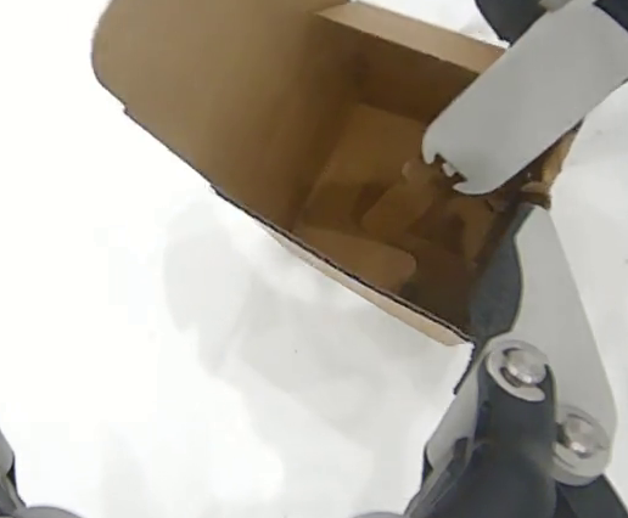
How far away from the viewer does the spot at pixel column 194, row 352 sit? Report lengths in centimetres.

around 26 cm

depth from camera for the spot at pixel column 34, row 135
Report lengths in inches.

around 11 in

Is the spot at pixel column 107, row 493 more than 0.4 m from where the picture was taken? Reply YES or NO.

NO

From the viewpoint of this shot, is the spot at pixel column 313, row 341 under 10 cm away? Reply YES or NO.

NO

